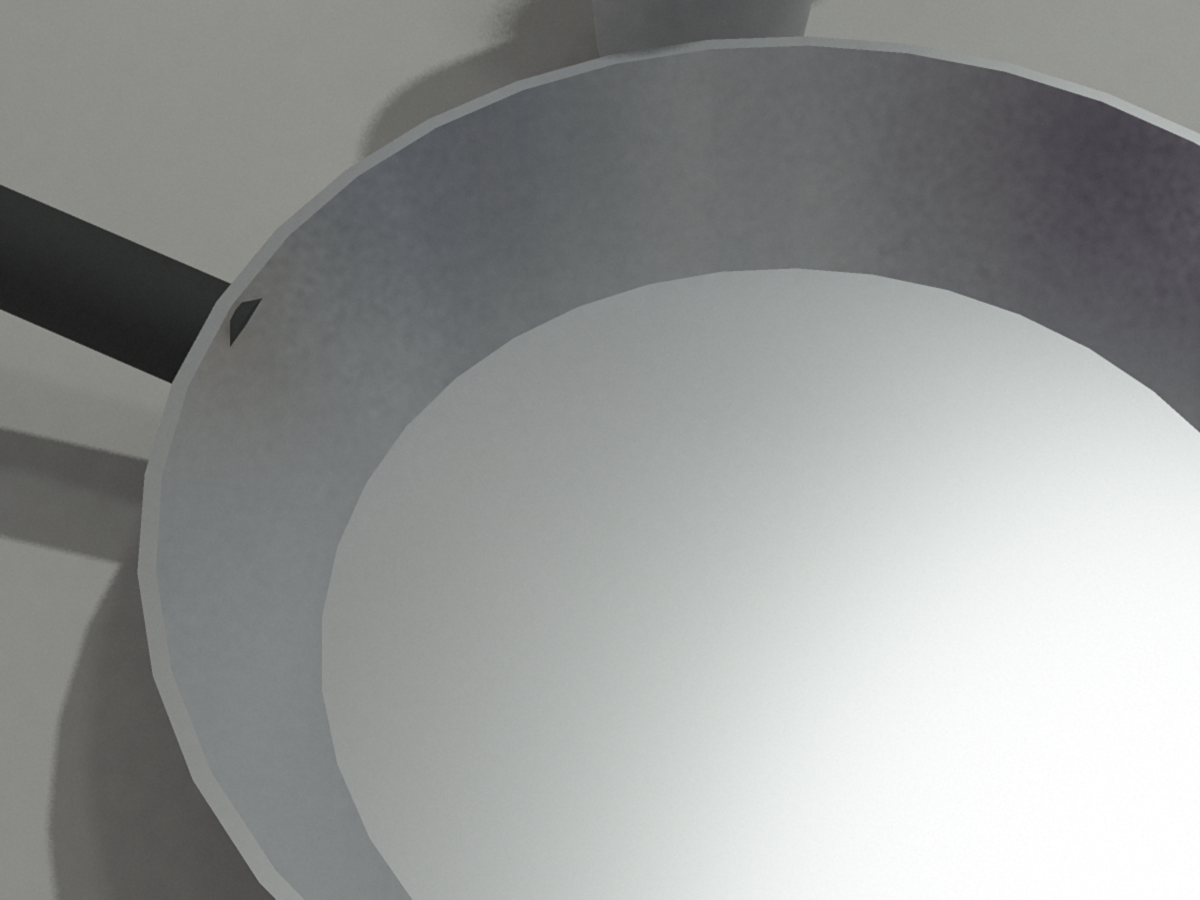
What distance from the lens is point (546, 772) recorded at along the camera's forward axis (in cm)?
37.7

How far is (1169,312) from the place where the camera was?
1.419ft

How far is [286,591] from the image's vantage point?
38.9 centimetres

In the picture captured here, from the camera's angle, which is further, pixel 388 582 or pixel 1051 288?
pixel 1051 288

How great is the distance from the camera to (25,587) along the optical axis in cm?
40.5

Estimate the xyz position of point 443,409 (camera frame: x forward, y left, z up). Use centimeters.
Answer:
(43.0, 3.2, 0.8)

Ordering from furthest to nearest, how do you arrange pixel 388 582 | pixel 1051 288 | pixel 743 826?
pixel 1051 288
pixel 388 582
pixel 743 826

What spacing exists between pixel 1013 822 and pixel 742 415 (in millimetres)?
102

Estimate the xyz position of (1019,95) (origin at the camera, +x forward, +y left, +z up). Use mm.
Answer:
(437, -86, 73)

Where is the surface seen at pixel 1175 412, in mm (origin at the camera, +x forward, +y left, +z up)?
(433, -117, 8)

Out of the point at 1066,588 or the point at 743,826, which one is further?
the point at 1066,588

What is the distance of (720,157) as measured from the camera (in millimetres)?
448

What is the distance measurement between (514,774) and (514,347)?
0.102m

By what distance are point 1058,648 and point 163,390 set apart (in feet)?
0.610

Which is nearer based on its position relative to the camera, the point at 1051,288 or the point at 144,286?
the point at 144,286

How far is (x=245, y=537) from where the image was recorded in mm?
382

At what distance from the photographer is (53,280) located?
0.392 m

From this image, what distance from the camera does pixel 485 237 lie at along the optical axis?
434mm

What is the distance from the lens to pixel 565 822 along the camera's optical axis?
1.215 feet

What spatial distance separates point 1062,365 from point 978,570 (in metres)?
0.058

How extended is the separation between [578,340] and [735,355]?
0.107 ft

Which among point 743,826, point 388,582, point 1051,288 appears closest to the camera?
point 743,826

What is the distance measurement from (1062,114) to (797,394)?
0.258 feet
